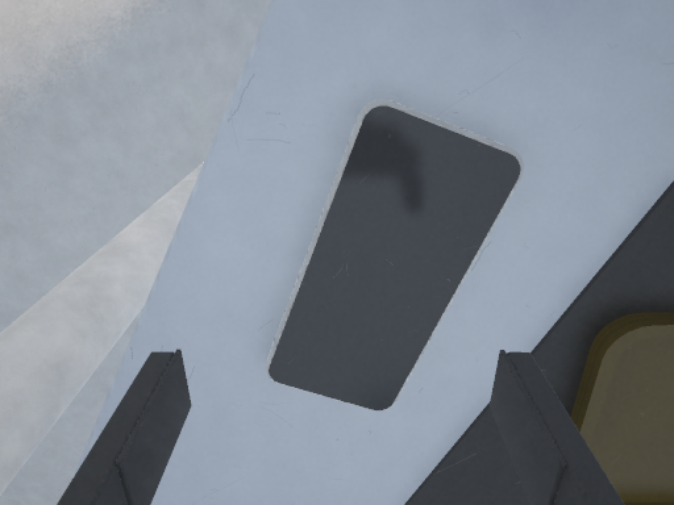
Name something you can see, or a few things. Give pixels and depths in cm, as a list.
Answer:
- phone (390,253): 20.0 cm

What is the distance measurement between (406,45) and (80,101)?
3.734 feet

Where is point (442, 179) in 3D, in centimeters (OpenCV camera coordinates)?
(4.5, -3.1, 18.5)

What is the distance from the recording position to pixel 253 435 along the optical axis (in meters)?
0.260

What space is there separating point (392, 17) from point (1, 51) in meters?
1.225

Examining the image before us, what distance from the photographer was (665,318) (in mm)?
214

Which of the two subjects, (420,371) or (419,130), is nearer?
(419,130)

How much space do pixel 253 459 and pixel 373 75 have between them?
8.99 inches

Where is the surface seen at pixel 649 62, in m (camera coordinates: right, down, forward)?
(0.123, -0.075, 0.173)

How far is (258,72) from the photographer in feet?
0.576

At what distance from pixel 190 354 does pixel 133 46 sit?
40.02 inches

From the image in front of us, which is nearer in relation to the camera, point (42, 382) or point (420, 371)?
point (420, 371)

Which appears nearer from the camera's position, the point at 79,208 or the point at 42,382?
the point at 42,382

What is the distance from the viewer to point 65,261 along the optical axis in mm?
1246

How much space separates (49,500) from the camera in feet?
5.520

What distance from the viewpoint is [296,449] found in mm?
265

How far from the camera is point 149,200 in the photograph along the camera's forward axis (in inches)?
45.98

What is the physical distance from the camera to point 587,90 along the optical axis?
0.177 m
